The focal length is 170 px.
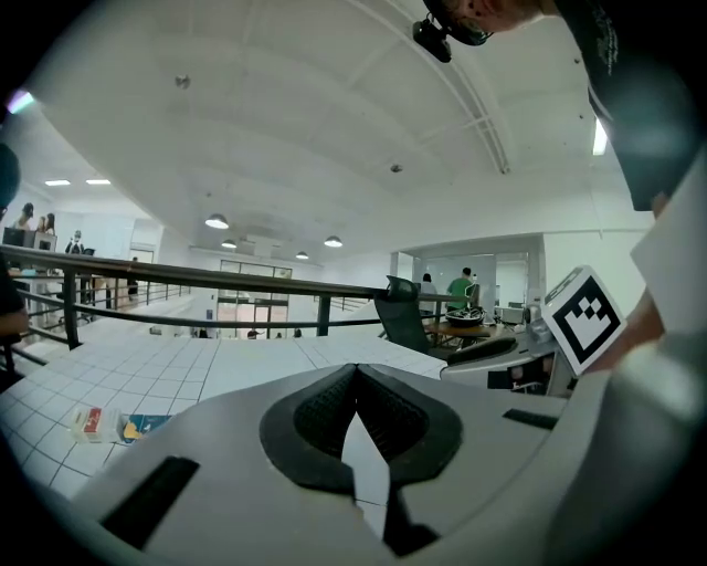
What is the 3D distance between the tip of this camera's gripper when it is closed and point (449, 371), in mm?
118

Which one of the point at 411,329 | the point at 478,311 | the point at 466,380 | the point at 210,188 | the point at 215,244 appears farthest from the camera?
the point at 215,244

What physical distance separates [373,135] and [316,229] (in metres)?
4.25

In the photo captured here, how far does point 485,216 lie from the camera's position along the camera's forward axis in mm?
2648

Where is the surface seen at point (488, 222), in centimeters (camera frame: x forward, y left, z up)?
(260.5, -259.8, 114.2)

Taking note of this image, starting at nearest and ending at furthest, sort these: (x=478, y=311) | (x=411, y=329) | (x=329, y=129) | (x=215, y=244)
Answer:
(x=411, y=329) → (x=478, y=311) → (x=329, y=129) → (x=215, y=244)

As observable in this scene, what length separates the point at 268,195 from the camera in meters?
4.01

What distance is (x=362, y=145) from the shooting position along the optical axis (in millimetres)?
2630

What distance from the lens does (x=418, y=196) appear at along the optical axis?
12.835ft

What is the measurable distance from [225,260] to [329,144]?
550.3cm

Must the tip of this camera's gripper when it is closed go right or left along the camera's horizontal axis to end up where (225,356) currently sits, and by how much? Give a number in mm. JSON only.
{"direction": "left", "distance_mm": 421}

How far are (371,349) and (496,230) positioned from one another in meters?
3.40

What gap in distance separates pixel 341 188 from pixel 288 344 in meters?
4.27

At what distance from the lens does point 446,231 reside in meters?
3.36

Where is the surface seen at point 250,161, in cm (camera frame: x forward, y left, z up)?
(279.8, 223.4, 259.1)

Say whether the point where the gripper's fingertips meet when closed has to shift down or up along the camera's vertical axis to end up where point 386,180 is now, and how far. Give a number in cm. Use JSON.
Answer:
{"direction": "up", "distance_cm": 248.2}

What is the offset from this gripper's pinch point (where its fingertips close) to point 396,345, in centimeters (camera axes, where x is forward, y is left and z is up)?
(67.8, -20.2, -26.4)

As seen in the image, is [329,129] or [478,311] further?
[329,129]

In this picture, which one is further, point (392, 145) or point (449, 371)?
point (392, 145)

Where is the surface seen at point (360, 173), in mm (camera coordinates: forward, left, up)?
(3409, -155, 2484)

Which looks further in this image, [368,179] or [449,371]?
[368,179]

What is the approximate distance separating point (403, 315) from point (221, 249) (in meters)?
6.96

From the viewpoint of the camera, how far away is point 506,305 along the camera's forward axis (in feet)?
11.92

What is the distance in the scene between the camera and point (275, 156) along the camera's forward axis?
2.79 metres

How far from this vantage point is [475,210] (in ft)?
9.19

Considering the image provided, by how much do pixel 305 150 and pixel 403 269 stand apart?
163.01 inches

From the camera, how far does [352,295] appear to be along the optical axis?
103.4 centimetres
